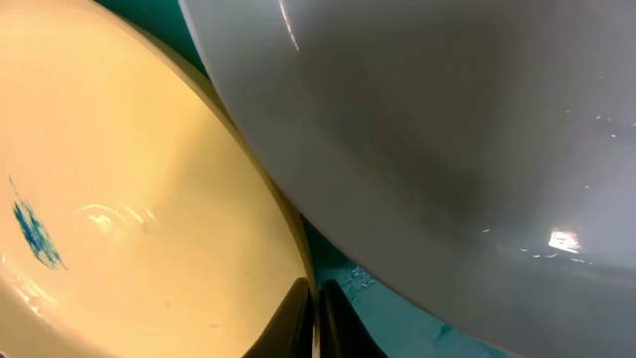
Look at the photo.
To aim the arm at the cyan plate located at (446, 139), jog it 3 centimeters right and 5 centimeters up.
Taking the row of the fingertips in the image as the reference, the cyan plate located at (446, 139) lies above it.
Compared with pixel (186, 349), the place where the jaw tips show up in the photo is higher.
